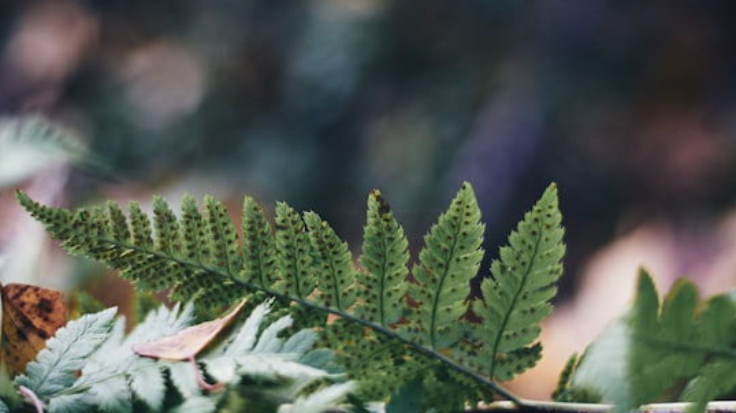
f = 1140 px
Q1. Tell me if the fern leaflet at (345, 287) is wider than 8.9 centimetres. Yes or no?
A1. no

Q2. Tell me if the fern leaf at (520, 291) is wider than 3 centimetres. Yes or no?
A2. no

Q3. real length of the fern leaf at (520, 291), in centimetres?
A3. 5.0 centimetres

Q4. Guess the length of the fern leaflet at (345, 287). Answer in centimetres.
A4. 13.4 centimetres

